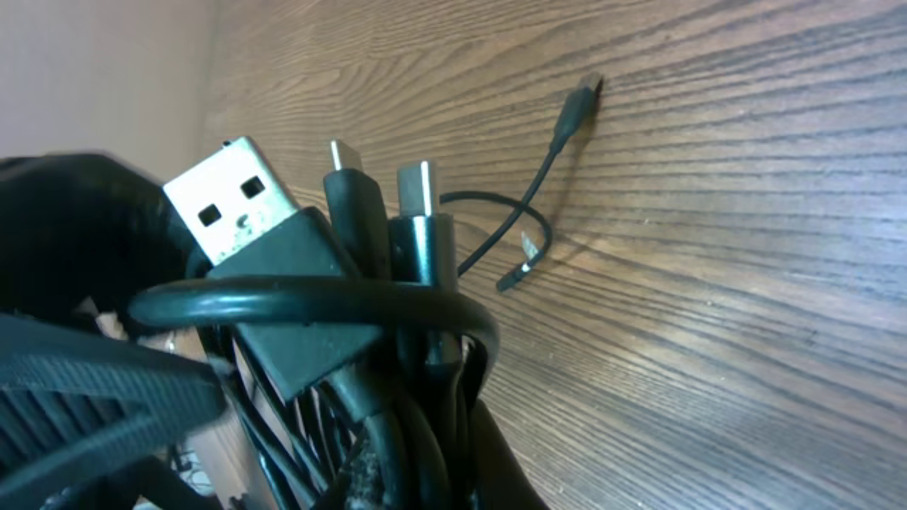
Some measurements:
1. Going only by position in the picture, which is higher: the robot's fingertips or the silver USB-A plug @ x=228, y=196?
the silver USB-A plug @ x=228, y=196
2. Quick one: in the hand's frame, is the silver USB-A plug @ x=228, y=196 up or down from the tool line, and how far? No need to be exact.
5 cm up
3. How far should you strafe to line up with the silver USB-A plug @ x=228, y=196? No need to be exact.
4 cm left
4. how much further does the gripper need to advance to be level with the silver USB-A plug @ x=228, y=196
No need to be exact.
1 cm
